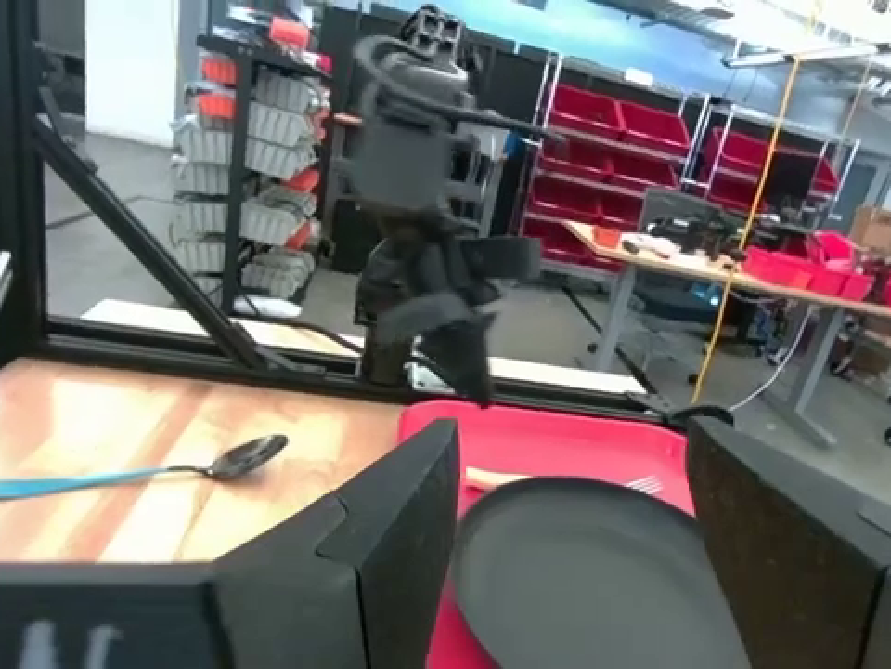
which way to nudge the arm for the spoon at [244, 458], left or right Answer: Left.
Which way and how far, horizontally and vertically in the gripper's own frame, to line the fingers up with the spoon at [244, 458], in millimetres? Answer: Left by 227 mm / down by 205 mm.
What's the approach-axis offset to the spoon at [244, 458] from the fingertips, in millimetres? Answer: 319 mm.
